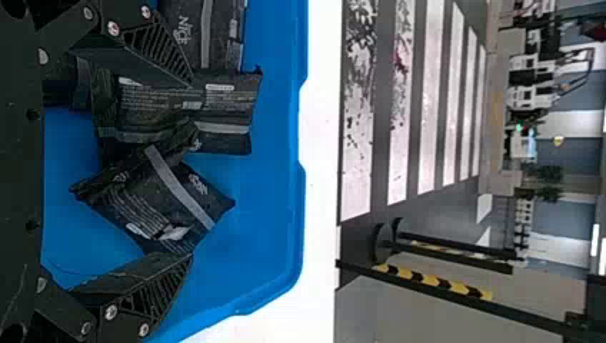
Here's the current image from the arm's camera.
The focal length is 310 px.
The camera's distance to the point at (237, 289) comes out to 27 cm.
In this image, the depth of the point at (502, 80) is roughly 628 cm.
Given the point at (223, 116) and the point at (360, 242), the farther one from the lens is the point at (360, 242).
